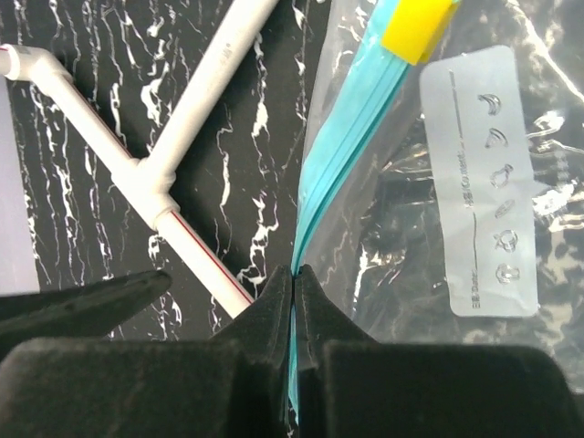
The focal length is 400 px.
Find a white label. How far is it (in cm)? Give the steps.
Pixel: (468, 82)
Opposite edges: (466, 55), (502, 315)
Size in pixels = √((502 − 466)² + (315 − 55)²) = 262 px
Actual size ≈ 16.7 cm
Distance = focal length × actual size / size in pixels = 400 × 16.7 / 262 = 25.5 cm
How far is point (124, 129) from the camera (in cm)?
40.1
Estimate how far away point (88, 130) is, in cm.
39.1
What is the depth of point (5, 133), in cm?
52.1
